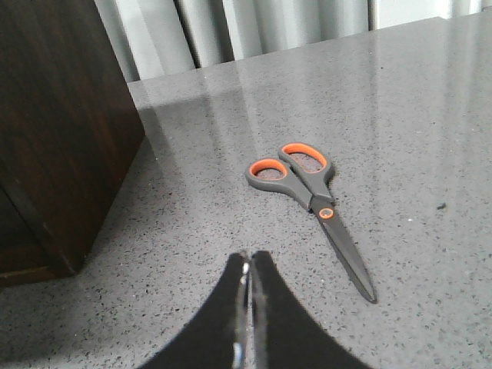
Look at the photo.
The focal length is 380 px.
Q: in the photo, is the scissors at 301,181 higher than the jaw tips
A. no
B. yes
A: B
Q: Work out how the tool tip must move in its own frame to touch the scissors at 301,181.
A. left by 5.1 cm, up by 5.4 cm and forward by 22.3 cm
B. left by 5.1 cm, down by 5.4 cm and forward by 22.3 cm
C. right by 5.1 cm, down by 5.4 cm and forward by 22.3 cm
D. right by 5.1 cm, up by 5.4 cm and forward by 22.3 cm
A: C
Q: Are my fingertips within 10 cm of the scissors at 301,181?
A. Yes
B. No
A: B
